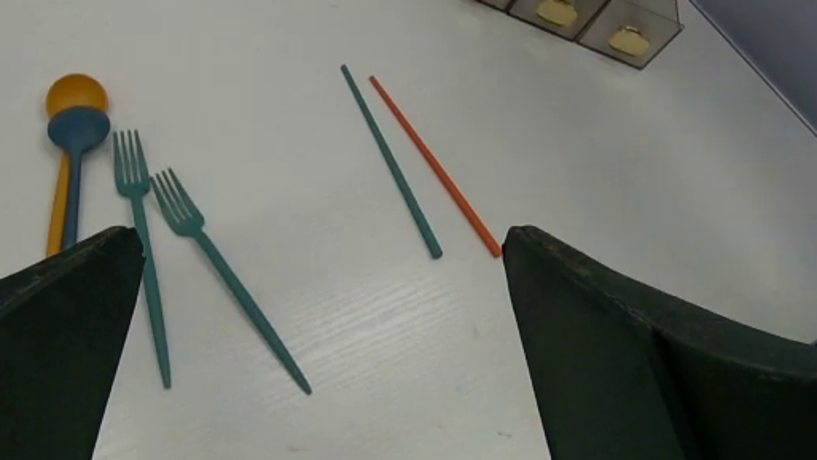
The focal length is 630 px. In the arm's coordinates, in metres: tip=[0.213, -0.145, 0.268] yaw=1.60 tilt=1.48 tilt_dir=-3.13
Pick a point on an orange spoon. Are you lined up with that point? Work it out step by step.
Orange spoon: at (70, 91)
Going straight down, the gripper lands at: (223, 444)
Gap right in the image ≈ -0.134 m
Gap up in the image ≈ 0.226 m
Image right, in the arm's axes = (cos(yaw), sin(yaw)) = (cos(1.60), sin(1.60)) = (-0.029, 1.000)
Image up, in the arm's axes = (-sin(yaw), cos(yaw)) = (-1.000, -0.029)
Move = gap right · image right + gap up · image up = -0.134 · (-0.029, 1.000) + 0.226 · (-1.000, -0.029) = (-0.222, -0.141) m
Target = tip + move = (0.213, -0.145) + (-0.222, -0.141) = (-0.009, -0.286) m
Distance to move = √((-0.222)² + (-0.141)²) = 0.263 m
Lined up (within 0.02 m)? 0.263 ≥ 0.02, so no
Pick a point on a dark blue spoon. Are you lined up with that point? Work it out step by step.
Dark blue spoon: at (78, 131)
Going straight down, the gripper lands at: (223, 444)
Gap right in the image ≈ -0.120 m
Gap up in the image ≈ 0.192 m
Image right, in the arm's axes = (cos(yaw), sin(yaw)) = (cos(1.60), sin(1.60)) = (-0.029, 1.000)
Image up, in the arm's axes = (-sin(yaw), cos(yaw)) = (-1.000, -0.029)
Move = gap right · image right + gap up · image up = -0.120 · (-0.029, 1.000) + 0.192 · (-1.000, -0.029) = (-0.189, -0.126) m
Target = tip + move = (0.213, -0.145) + (-0.189, -0.126) = (0.024, -0.271) m
Distance to move = √((-0.189)² + (-0.126)²) = 0.227 m
Lined up (within 0.02 m)? 0.227 ≥ 0.02, so no
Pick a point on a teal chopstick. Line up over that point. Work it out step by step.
Teal chopstick: at (389, 159)
Going straight down, the gripper lands at: (223, 444)
Gap right in the image ≈ 0.108 m
Gap up in the image ≈ 0.217 m
Image right, in the arm's axes = (cos(yaw), sin(yaw)) = (cos(1.60), sin(1.60)) = (-0.029, 1.000)
Image up, in the arm's axes = (-sin(yaw), cos(yaw)) = (-1.000, -0.029)
Move = gap right · image right + gap up · image up = 0.108 · (-0.029, 1.000) + 0.217 · (-1.000, -0.029) = (-0.220, 0.102) m
Target = tip + move = (0.213, -0.145) + (-0.220, 0.102) = (-0.007, -0.043) m
Distance to move = √((-0.220)² + 0.102²) = 0.242 m
Lined up before moving (within 0.02 m)? 0.242 ≥ 0.02, so no
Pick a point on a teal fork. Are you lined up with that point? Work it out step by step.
Teal fork: at (153, 287)
Going straight down, the gripper lands at: (223, 444)
Gap right in the image ≈ -0.054 m
Gap up in the image ≈ 0.090 m
Image right, in the arm's axes = (cos(yaw), sin(yaw)) = (cos(1.60), sin(1.60)) = (-0.029, 1.000)
Image up, in the arm's axes = (-sin(yaw), cos(yaw)) = (-1.000, -0.029)
Move = gap right · image right + gap up · image up = -0.054 · (-0.029, 1.000) + 0.090 · (-1.000, -0.029) = (-0.088, -0.057) m
Target = tip + move = (0.213, -0.145) + (-0.088, -0.057) = (0.125, -0.202) m
Distance to move = √((-0.088)² + (-0.057)²) = 0.105 m
Lined up (within 0.02 m)? 0.105 ≥ 0.02, so no
